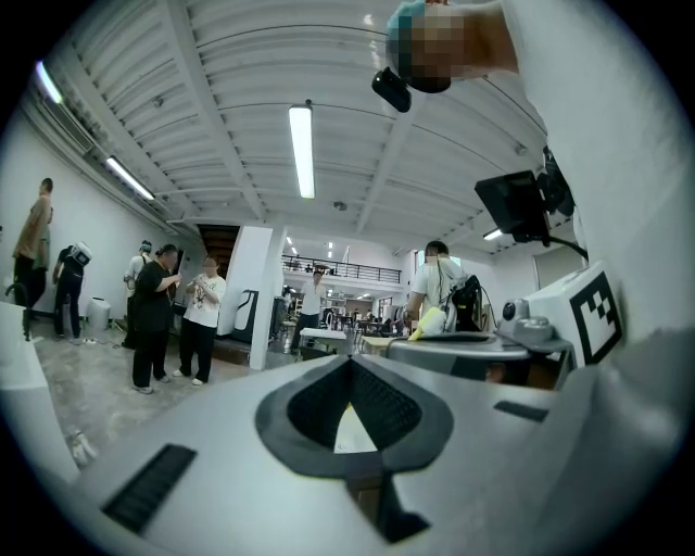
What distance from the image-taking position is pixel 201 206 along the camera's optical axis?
2621 millimetres

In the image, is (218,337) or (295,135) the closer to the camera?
(295,135)

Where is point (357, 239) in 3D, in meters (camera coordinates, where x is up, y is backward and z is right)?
(0.695, -2.938, 0.189)

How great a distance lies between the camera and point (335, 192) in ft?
7.303

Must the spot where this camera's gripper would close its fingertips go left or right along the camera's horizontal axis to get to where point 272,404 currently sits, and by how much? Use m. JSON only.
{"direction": "left", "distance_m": 0.036}

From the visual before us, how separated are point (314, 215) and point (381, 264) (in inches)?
78.51

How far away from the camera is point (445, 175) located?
1.542 metres

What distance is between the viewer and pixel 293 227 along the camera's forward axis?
2.859 metres

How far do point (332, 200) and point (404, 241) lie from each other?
1519mm

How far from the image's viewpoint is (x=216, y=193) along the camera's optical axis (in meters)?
2.414

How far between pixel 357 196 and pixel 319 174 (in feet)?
2.031

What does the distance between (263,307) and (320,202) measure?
1.982 meters

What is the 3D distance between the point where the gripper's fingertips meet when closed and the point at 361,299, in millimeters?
3981

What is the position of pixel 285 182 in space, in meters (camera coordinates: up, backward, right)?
(1.401, -2.140, -0.923)

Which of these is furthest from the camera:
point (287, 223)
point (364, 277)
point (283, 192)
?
point (364, 277)

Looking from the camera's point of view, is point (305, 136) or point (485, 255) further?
point (485, 255)

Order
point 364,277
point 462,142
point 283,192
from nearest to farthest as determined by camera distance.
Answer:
point 462,142, point 283,192, point 364,277

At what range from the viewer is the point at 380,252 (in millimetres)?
3983

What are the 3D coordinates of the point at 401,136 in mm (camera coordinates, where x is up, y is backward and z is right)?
(1357, -1239, 516)

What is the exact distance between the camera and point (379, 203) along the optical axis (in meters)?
2.287

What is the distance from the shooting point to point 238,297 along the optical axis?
9.217ft

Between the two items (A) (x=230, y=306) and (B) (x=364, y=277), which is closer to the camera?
(A) (x=230, y=306)

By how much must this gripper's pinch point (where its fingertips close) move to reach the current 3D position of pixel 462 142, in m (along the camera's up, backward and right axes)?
(1.349, -0.998, 1.092)

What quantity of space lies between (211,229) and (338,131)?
12.434ft

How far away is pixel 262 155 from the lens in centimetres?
166.5

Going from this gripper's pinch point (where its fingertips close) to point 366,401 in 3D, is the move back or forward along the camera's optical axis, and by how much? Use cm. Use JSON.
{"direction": "back", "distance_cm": 3.3}

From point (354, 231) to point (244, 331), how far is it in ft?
9.106
